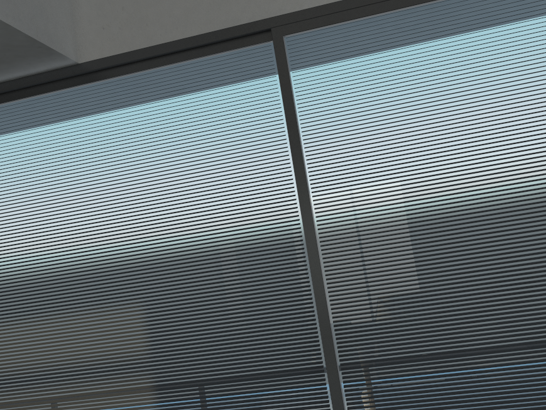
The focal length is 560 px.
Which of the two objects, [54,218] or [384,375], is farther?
[54,218]

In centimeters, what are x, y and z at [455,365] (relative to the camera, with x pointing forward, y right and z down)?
(233, 76, 66)

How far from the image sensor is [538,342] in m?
2.27

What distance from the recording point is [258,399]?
97.8 inches

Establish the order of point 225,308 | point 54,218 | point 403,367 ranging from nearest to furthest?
point 403,367 → point 225,308 → point 54,218

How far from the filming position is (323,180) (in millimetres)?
2475

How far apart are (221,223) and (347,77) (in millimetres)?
877

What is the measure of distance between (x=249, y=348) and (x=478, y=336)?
3.20 feet

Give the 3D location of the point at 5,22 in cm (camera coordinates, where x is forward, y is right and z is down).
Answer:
(221, -107, -73)

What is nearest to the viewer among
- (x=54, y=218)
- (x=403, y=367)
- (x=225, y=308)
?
(x=403, y=367)

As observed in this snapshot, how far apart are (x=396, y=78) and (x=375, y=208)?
1.89ft

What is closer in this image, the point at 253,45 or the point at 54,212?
the point at 253,45

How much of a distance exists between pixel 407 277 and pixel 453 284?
0.61 feet

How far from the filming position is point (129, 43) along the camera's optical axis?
2.69 m

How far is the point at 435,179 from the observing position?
238cm

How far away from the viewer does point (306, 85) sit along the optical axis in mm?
2513

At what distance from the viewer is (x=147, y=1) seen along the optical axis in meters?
2.69

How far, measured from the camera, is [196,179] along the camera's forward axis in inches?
103

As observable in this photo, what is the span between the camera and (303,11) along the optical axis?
253 cm

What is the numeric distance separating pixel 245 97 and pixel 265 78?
0.13 meters

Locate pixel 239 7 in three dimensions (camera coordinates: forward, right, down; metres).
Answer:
(2.59, -0.16, -0.92)

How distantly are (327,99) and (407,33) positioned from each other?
449 mm
